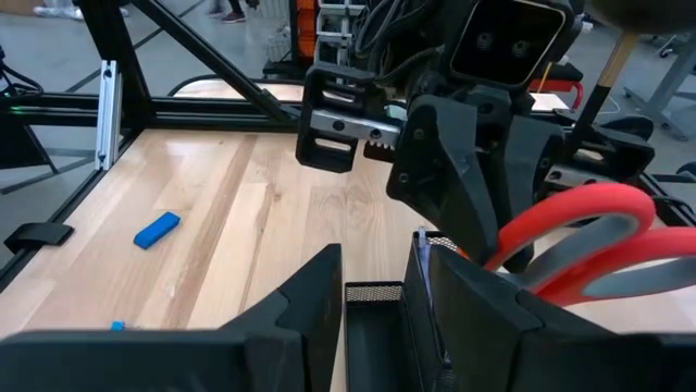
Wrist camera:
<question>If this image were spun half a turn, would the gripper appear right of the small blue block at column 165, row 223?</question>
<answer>no</answer>
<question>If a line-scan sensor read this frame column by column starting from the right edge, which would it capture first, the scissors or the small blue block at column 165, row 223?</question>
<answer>the scissors</answer>
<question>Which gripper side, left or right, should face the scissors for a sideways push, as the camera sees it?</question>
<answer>right</answer>
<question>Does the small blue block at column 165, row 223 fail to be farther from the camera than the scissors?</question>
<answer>no</answer>
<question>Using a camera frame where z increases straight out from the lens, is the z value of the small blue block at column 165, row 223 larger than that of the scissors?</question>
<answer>yes</answer>
